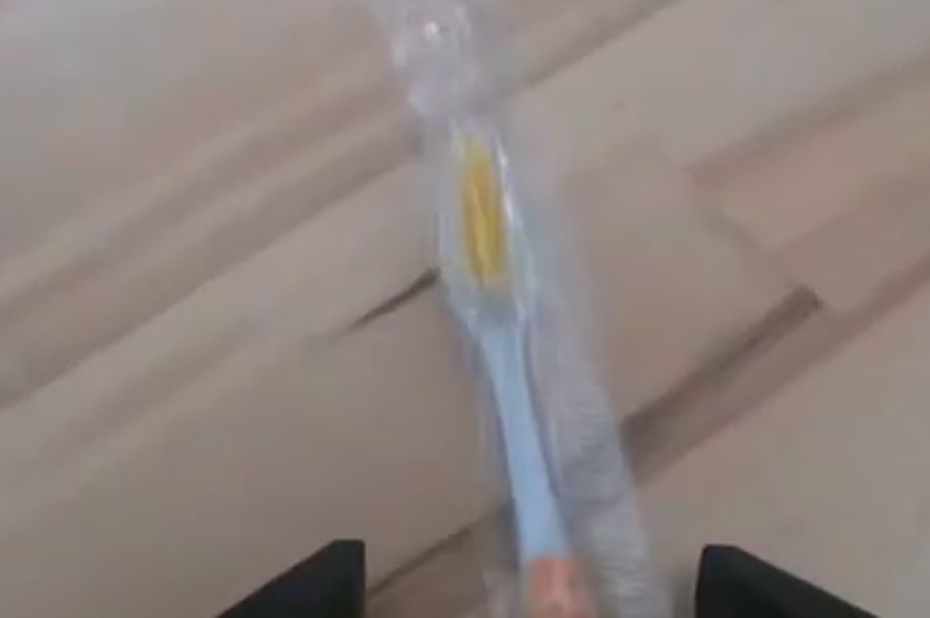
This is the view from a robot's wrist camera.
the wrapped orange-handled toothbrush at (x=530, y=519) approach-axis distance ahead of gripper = 1.3cm
